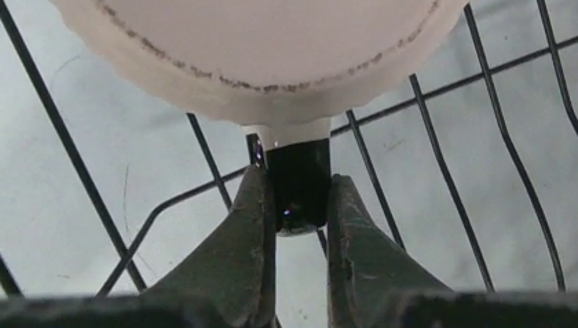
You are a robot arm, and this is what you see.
**Depth to the surface at (x=525, y=183), please. Report lengths in mm.**
246 mm

**camera to the surface at (x=44, y=327) longer than camera to the surface at (x=369, y=42)? (yes/no)**
No

**What is the distance between the surface at (x=44, y=327) and the surface at (x=368, y=76), measured point to point? Report lengths in mm.**
84 mm

**Can you tell how far the surface at (x=307, y=39) is from the camera? Report lengths in mm.**
107 mm

**How far away does the surface at (x=443, y=223) sit from the point where this was shot? Report lengths in mm.**
252 mm

**Between the surface at (x=90, y=121) and the surface at (x=443, y=223), how far is it? Report lengths in mm.**
151 mm

